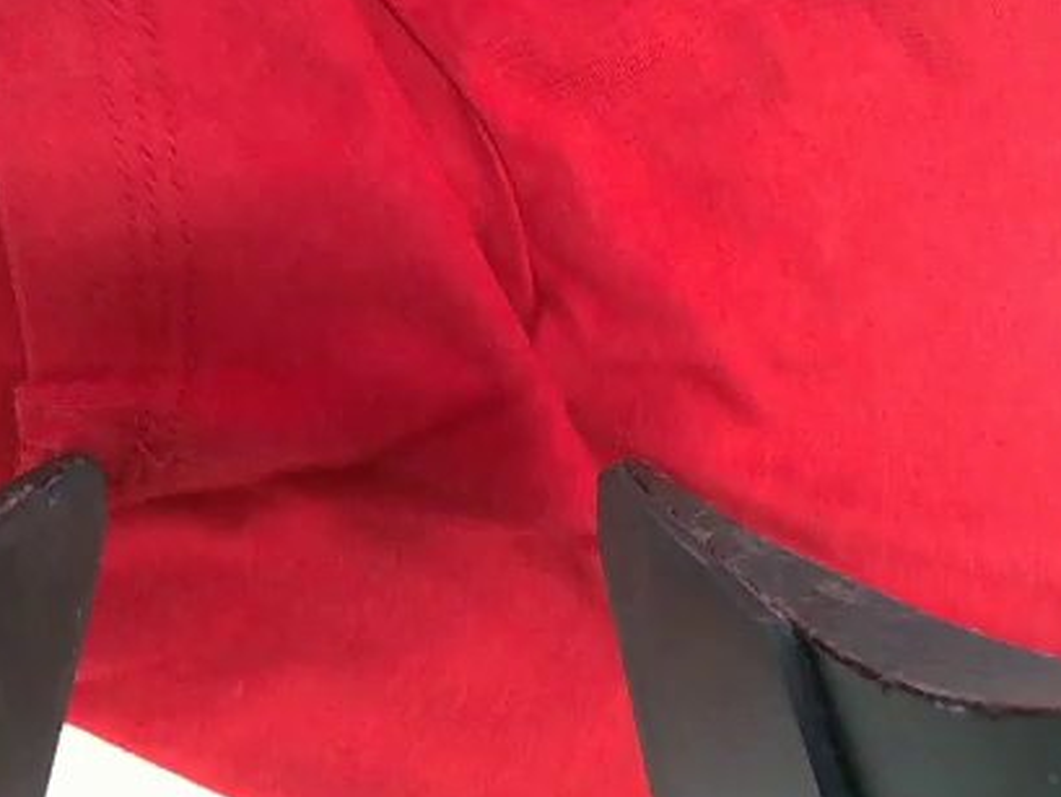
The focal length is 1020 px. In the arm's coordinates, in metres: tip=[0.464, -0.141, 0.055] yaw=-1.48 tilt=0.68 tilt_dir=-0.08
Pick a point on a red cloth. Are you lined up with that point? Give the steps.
Red cloth: at (364, 133)
Where the gripper would land if lowered vertically: (344, 448)
Error right in the image ≈ 0.003 m
Error up in the image ≈ 0.049 m
Image right, in the arm's axes = (cos(yaw), sin(yaw)) = (cos(-1.48), sin(-1.48)) = (0.091, -0.996)
Image up, in the arm's axes = (-sin(yaw), cos(yaw)) = (0.996, 0.091)
Move = error right · image right + error up · image up = 0.003 · (0.091, -0.996) + 0.049 · (0.996, 0.091) = (0.049, 0.001) m
Target = tip + move = (0.464, -0.141) + (0.049, 0.001) = (0.513, -0.140) m
Distance to move = √(0.049² + 0.001²) = 0.049 m
Lined up (within 0.02 m)? 0.049 ≥ 0.02, so no
